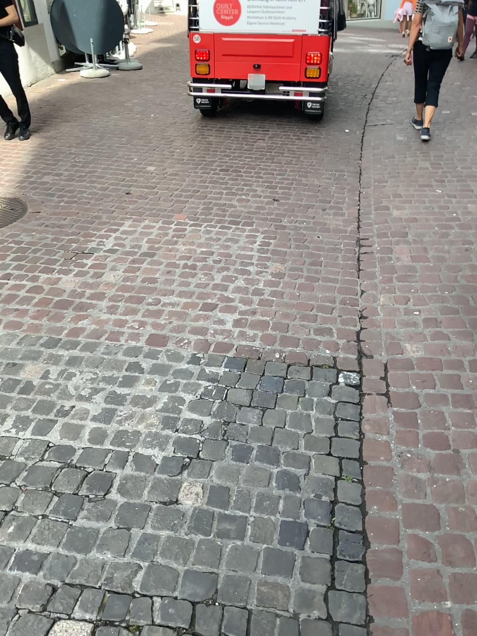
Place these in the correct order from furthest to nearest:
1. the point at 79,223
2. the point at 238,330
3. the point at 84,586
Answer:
the point at 79,223 > the point at 238,330 > the point at 84,586

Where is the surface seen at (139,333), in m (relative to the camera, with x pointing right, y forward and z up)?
(-0.48, 2.58, -0.11)

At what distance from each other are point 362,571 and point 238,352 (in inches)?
44.3

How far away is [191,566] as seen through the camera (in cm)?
153

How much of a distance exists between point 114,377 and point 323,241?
1.81 metres

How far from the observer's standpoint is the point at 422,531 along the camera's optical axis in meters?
1.62

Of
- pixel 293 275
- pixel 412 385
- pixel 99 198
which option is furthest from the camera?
pixel 99 198

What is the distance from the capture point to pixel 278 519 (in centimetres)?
168

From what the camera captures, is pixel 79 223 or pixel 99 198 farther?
pixel 99 198

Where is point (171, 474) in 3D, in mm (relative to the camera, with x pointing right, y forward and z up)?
(-229, 1830, -566)

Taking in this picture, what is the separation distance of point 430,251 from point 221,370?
5.68 ft

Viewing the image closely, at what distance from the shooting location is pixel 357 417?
208 cm

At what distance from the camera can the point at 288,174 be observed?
470 cm

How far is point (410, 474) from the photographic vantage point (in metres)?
1.82

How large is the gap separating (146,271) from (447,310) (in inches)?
66.4

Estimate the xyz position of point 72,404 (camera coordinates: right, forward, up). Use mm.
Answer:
(-667, 2131, -379)

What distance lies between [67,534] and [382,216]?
120 inches

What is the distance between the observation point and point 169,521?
1.67 m

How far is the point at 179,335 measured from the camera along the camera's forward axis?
8.41ft

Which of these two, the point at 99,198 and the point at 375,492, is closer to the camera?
the point at 375,492

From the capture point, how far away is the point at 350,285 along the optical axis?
2.98 metres

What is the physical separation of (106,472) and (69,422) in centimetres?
32

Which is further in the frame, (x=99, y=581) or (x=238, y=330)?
(x=238, y=330)
